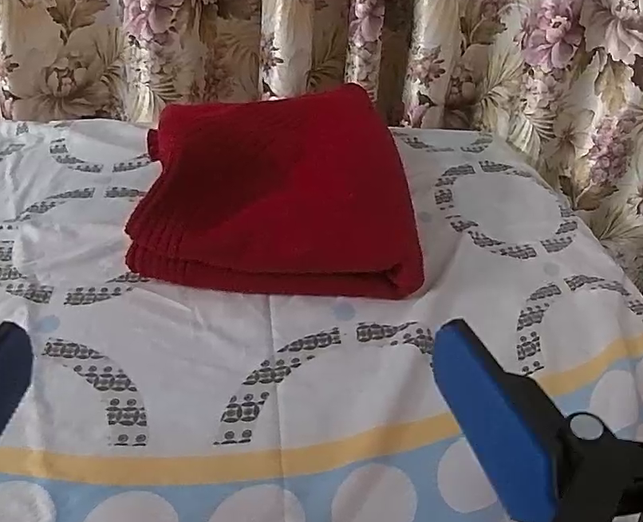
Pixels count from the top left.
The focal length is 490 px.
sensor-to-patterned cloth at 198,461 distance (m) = 0.243
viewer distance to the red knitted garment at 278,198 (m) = 0.346
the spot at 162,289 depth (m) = 0.344
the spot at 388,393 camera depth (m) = 0.295
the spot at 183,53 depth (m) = 0.620
